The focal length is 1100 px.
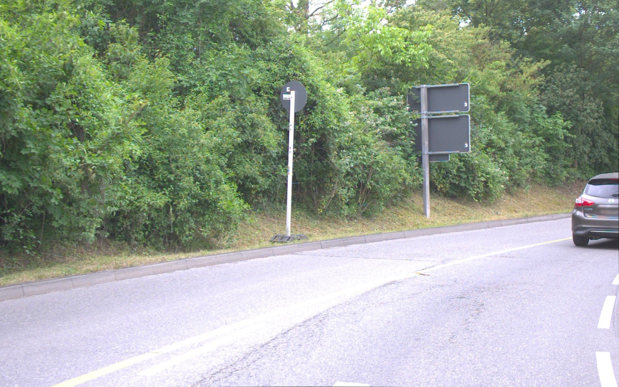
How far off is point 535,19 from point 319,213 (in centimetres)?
2503

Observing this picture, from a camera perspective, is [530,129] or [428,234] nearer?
[428,234]

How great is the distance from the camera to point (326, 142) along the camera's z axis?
85.6ft

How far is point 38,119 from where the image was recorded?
14.5 metres

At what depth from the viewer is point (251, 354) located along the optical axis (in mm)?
9262

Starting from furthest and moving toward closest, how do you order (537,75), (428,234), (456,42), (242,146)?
(537,75), (456,42), (428,234), (242,146)

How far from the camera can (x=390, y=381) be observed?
325 inches

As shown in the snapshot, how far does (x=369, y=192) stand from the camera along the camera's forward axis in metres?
27.1

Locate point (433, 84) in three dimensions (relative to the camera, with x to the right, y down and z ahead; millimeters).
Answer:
(3400, -2791, 29712)

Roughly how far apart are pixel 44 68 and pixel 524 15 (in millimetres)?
31099

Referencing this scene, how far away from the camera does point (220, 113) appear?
1941 cm

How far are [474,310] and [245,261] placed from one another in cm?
595

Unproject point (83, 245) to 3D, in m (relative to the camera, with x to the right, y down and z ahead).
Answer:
(-3.18, 0.78, 15.68)

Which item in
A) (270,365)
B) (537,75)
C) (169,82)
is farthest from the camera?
(537,75)

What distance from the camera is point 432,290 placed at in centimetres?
1438

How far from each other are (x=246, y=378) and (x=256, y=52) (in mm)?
13211

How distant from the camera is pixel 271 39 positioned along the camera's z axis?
79.2ft

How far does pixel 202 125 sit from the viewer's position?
1826 cm

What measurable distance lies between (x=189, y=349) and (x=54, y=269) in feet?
19.0

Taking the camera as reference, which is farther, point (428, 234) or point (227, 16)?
point (428, 234)

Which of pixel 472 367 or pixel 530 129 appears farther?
pixel 530 129

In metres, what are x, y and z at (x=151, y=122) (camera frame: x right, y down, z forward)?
(-2.18, -0.93, 15.46)

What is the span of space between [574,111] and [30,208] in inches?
1120
